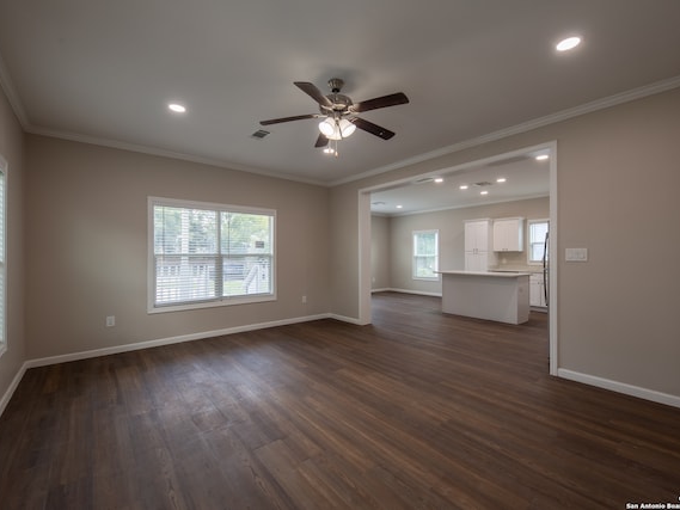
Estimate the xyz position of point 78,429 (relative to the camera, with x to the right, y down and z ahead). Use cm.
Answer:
(-190, 127, 234)

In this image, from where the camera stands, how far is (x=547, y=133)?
3.26m

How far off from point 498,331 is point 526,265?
3445 mm

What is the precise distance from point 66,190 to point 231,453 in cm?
374

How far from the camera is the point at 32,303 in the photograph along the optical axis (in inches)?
144

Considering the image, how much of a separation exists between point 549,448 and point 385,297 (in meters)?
7.12

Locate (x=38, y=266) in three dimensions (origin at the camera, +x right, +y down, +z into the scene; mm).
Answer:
(-3433, 135, 3671)

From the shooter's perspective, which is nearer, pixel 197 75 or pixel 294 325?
pixel 197 75

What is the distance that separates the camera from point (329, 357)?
3.87 meters

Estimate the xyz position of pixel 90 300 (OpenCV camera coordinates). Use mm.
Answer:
(-3074, 559, 3950)

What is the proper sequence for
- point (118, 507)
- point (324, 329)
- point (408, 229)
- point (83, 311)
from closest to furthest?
point (118, 507) → point (83, 311) → point (324, 329) → point (408, 229)

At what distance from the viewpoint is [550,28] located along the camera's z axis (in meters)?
1.97

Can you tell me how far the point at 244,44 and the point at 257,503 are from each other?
2.79 m

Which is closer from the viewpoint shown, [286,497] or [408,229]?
[286,497]

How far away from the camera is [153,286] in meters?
4.37

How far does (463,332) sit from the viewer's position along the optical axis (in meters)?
5.06

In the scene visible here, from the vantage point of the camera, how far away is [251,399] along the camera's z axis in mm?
2788

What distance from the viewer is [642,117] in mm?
2709

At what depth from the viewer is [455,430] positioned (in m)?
2.25

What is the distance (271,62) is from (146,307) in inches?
141

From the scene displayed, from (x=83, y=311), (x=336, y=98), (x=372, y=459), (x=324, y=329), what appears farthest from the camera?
(x=324, y=329)

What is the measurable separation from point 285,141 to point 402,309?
15.4 ft

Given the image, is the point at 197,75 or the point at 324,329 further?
the point at 324,329
